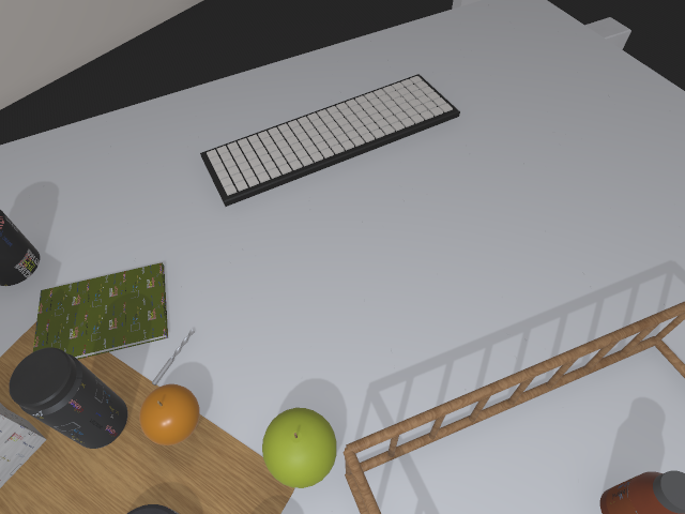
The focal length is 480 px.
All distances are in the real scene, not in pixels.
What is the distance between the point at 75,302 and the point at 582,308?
0.67 m

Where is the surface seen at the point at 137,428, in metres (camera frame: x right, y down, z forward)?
(-0.242, 0.202, 0.545)

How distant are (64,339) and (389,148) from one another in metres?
0.57

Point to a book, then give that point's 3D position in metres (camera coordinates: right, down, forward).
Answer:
(104, 313), at (-0.324, 0.076, 0.626)

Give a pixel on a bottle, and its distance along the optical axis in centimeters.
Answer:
(653,495), 42.8 centimeters

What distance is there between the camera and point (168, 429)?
1.624 ft

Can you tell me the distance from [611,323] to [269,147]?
1.822 ft

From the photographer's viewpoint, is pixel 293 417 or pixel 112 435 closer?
pixel 293 417

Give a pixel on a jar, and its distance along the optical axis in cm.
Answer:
(67, 397), 43.8 cm

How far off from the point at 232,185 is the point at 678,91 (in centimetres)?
77.6

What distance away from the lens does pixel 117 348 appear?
0.60m

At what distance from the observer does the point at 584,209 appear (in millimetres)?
730

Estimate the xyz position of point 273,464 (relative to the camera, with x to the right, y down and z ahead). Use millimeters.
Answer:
(-69, 204, 469)

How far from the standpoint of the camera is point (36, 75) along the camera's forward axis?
2.34 m

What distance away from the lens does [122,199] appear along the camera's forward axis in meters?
0.76

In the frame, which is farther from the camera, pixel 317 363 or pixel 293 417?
pixel 317 363

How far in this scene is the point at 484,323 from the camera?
623 millimetres

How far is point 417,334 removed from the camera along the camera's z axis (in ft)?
2.02

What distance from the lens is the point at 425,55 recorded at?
0.97 metres

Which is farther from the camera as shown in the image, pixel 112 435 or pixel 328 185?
pixel 328 185
